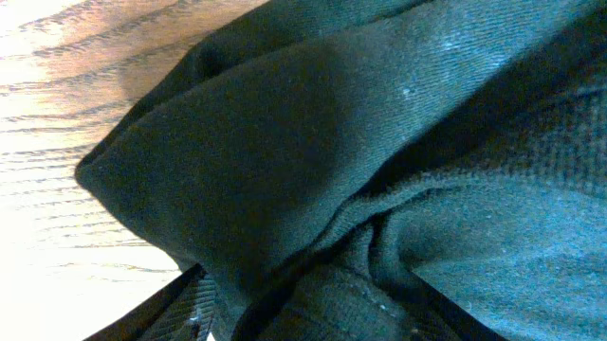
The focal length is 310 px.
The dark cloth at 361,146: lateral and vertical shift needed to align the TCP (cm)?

Shift 1.6 cm right and 4.3 cm up.

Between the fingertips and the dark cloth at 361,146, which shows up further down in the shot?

In the shot, the fingertips appear further down.

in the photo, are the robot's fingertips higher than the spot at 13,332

Yes.

